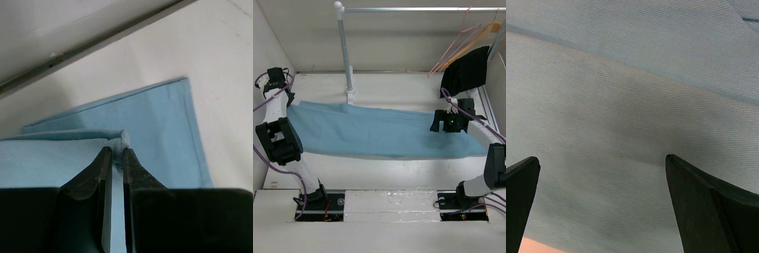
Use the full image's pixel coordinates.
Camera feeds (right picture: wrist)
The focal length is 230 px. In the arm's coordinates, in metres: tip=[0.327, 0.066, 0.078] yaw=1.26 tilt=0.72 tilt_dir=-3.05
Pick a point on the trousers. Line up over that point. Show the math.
Trousers: at (608, 96)
Where the gripper would land: (620, 144)
Error right in the picture ≈ -0.010 m
Error up in the picture ≈ 0.040 m
Picture right, in the arm's axes = (cos(yaw), sin(yaw)) = (cos(1.26), sin(1.26)) = (0.306, 0.952)
Picture up, in the arm's axes = (-sin(yaw), cos(yaw)) = (-0.952, 0.306)
Move = error right × picture right + error up × picture up = -0.010 × (0.306, 0.952) + 0.040 × (-0.952, 0.306) = (-0.041, 0.003) m
Goal = tip + move = (0.327, 0.066) + (-0.041, 0.003) = (0.286, 0.069) m
Distance to move = √((-0.041)² + 0.003²) = 0.041 m
Lined up already (within 0.02 m)? 0.041 ≥ 0.02, so no
